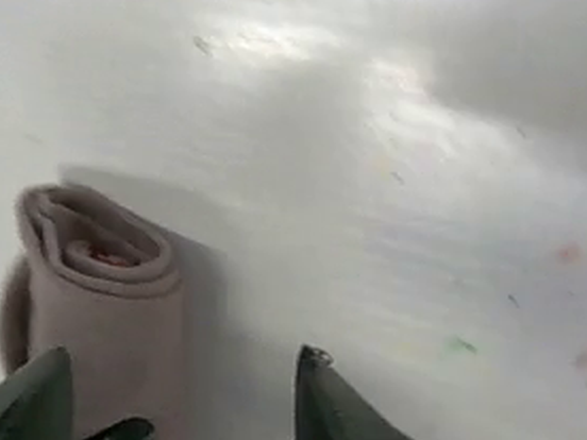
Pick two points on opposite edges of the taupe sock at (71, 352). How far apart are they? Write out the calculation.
Actual size ≈ 5.8 cm
Endpoints: (1, 352), (181, 352)
Apparent size = 181 - 1 = 180 px
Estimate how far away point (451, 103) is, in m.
0.19
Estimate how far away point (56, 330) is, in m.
0.24
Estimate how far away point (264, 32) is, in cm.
20.5
